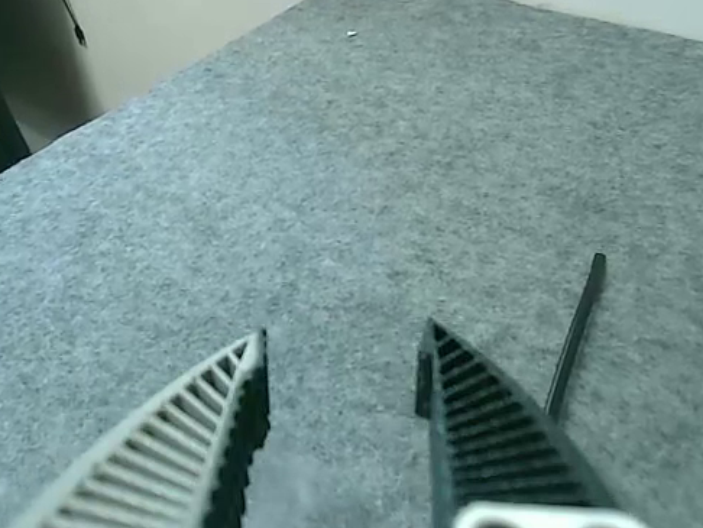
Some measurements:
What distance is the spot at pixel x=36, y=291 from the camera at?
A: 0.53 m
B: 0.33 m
B

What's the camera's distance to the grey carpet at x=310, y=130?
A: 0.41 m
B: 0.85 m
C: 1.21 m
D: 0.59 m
A

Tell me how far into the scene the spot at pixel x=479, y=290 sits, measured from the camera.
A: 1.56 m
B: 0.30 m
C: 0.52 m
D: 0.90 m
B

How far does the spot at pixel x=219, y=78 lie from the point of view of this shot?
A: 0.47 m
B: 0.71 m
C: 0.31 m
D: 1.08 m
A

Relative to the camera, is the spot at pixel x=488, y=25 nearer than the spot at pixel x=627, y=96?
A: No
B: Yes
A

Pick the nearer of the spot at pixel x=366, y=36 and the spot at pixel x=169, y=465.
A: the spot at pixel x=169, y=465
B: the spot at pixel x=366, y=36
A

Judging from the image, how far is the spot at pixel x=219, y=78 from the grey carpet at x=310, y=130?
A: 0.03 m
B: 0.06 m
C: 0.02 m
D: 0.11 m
D

